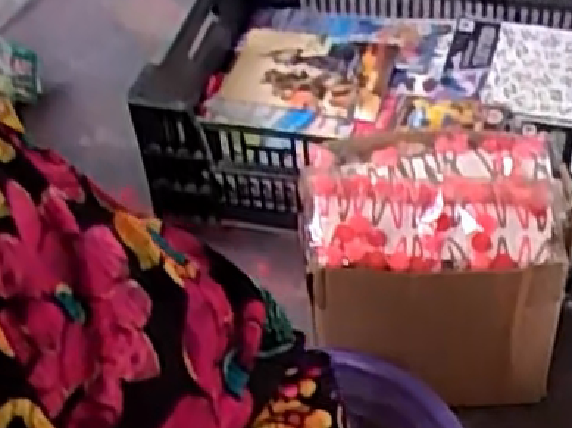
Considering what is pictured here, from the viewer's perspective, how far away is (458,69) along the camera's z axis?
1291 millimetres

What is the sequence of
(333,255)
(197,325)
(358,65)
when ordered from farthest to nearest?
(358,65), (333,255), (197,325)

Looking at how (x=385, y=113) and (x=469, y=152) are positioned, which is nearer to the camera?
(x=469, y=152)

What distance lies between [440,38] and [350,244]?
56.6 cm

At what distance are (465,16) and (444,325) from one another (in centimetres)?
58.4

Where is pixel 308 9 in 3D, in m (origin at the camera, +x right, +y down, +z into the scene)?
(0.033, -0.297, 1.465)

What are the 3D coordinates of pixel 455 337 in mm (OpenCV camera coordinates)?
(159, 116, 908)

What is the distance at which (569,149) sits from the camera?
3.766 feet

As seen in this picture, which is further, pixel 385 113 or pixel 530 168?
pixel 385 113

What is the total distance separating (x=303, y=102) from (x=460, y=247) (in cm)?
49.2

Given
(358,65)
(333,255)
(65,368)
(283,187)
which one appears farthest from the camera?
(358,65)

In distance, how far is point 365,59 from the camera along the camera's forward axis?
131.1cm

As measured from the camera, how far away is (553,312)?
2.853 feet

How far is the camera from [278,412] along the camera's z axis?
0.31 metres

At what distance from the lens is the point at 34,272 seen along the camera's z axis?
0.24m

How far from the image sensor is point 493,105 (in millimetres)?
1205

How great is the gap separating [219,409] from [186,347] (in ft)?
0.08

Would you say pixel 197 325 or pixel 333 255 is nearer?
pixel 197 325

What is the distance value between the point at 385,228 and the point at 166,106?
1.119 ft

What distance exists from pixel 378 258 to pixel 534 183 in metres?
0.16

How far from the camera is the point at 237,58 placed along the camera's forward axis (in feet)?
4.49

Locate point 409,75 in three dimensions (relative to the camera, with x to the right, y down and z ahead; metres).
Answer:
(0.162, -0.180, 1.292)

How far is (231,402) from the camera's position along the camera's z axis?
11.52 inches
